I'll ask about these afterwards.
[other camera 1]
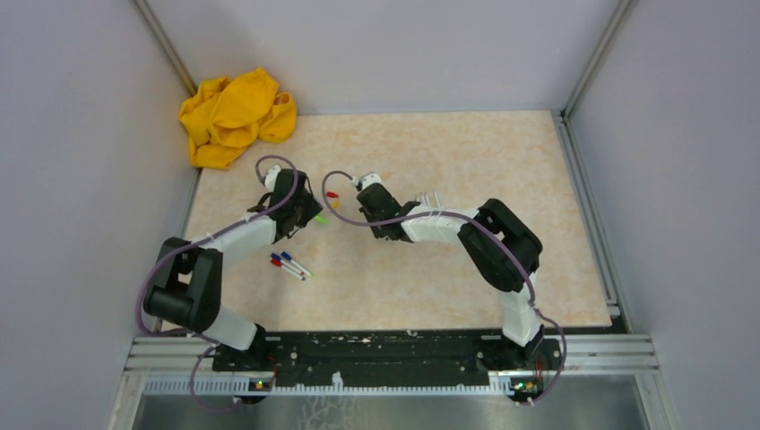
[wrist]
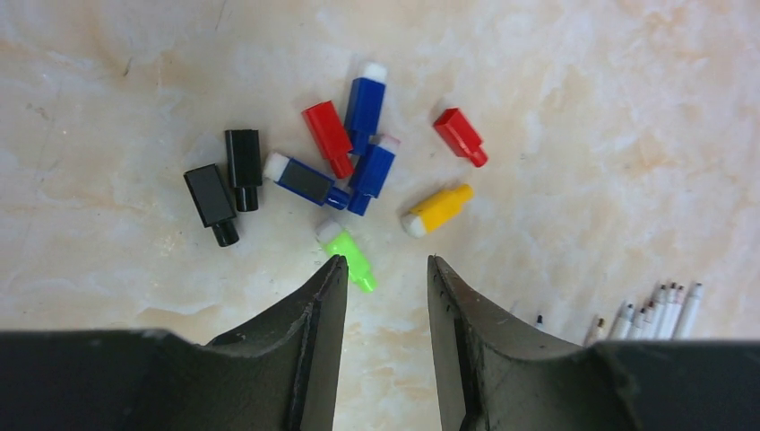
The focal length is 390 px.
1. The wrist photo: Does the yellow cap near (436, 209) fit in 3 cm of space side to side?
yes
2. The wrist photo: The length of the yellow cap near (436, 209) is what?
4.3 cm
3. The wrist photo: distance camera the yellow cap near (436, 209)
19.9 cm
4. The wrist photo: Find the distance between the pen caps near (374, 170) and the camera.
18.0 cm
